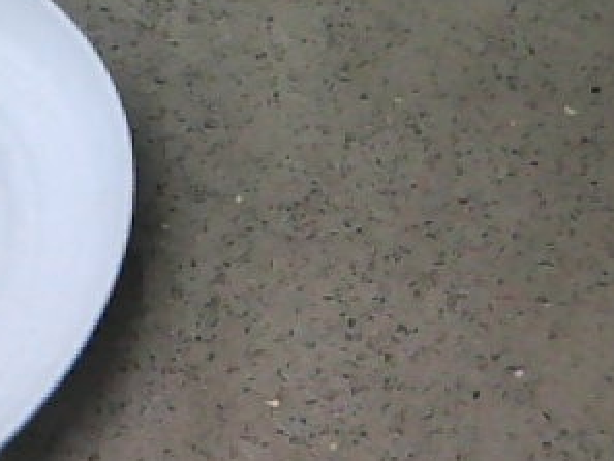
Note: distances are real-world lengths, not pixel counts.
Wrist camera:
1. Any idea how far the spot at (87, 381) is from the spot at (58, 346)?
2.3 centimeters
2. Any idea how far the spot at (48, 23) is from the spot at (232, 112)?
6.6 centimeters
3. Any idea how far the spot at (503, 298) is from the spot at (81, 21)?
17.6 centimeters
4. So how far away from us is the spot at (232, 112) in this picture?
34.4 centimeters
